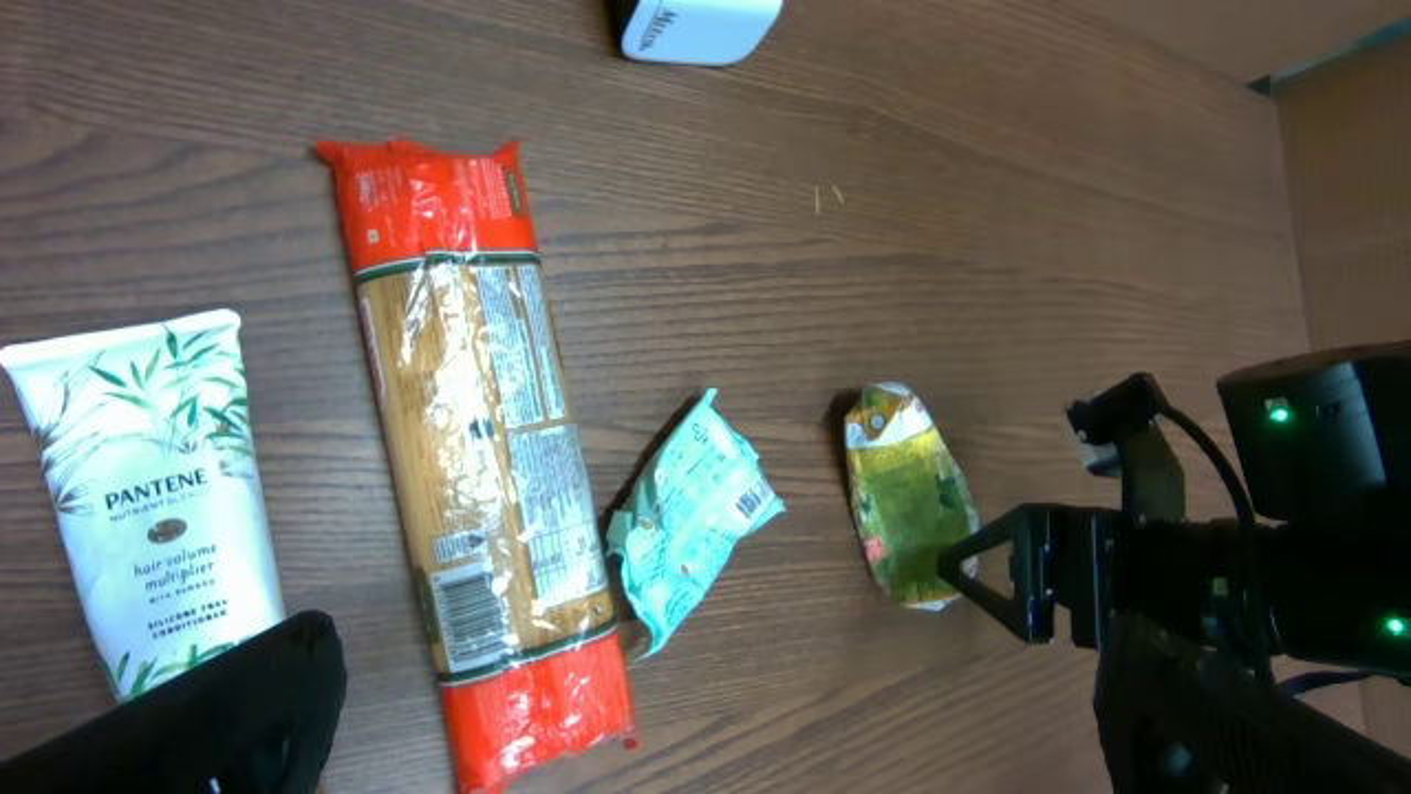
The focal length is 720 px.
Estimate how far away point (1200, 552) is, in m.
0.315
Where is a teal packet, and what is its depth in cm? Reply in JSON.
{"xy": [702, 499], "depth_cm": 37.6}
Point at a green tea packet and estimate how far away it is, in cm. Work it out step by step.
Position in the image: (913, 508)
Endpoints: (872, 387), (945, 605)
Apparent span = sqrt((945 - 872)**2 + (605 - 387)**2) = 230 px
Real span ~ 13.8 cm
Depth = focal length * real span / apparent span = 720 * 13.8 / 230 = 43.2 cm
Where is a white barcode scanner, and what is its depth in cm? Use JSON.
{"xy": [677, 31], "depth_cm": 39.8}
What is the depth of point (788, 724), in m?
0.415
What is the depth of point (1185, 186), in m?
0.707
